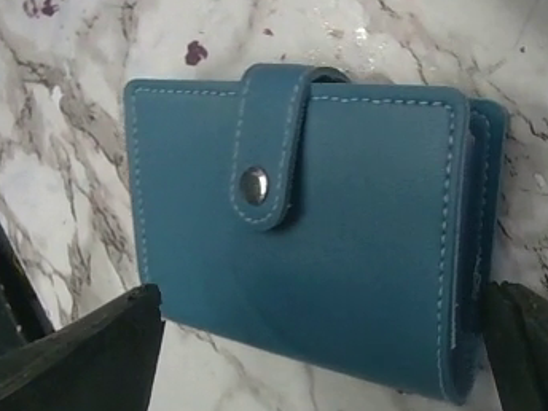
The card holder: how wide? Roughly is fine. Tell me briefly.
The true width of the card holder is 0.08 metres.
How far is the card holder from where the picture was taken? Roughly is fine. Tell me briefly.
Seen from the camera, the card holder lies at a depth of 0.15 metres.
